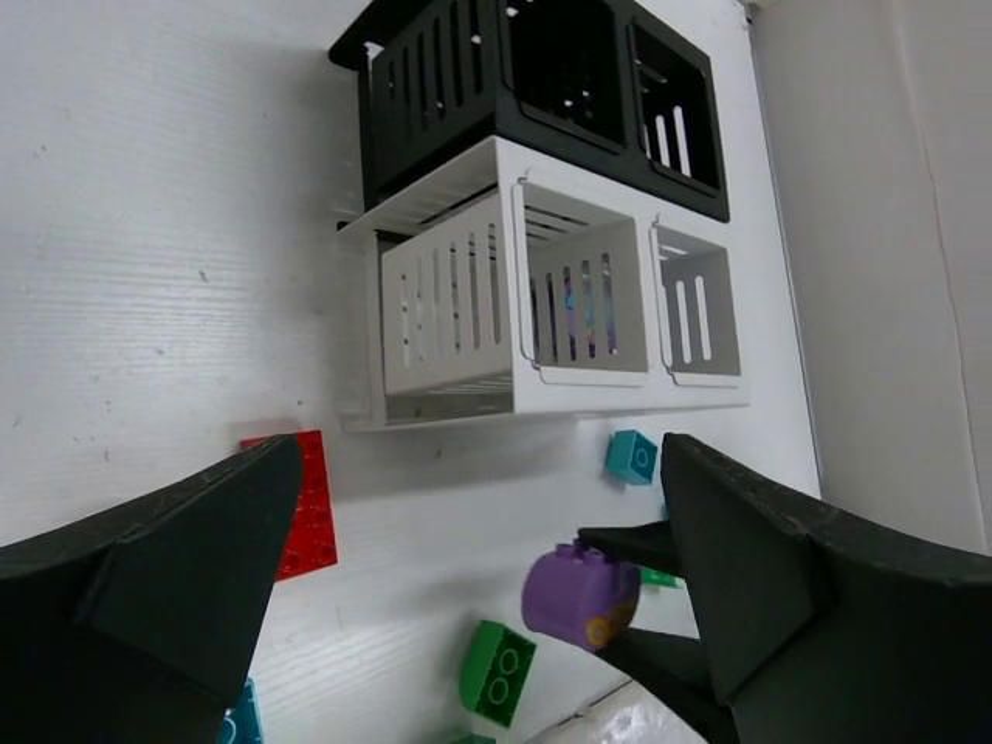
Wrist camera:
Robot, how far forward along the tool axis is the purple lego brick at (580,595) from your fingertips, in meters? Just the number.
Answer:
0.012
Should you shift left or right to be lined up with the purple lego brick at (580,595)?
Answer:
right
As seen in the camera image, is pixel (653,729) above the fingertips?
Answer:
no
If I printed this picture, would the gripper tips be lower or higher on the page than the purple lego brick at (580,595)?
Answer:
higher
